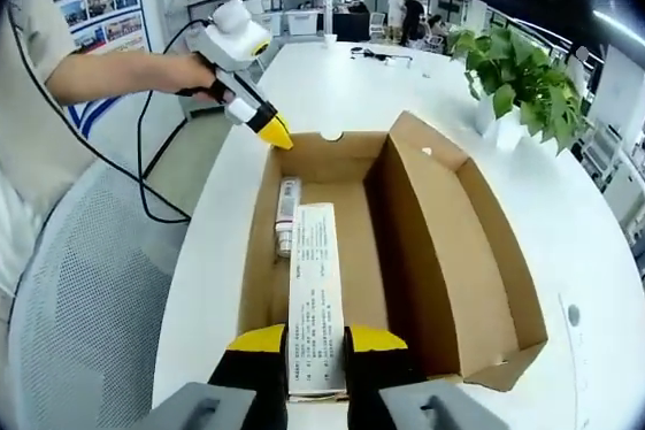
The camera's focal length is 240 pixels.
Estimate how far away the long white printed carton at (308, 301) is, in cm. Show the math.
Actual size ≈ 2.9 cm
Opposite edges: (289, 303), (342, 300)
Apparent size = √((342 − 289)² + (303 − 300)²) = 53 px
Distance from the camera = focal length × actual size ÷ apparent size = 240 × 2.9 ÷ 53 = 13.1 cm
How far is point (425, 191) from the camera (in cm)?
24.5
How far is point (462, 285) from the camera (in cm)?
17.8
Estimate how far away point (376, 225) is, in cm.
31.2
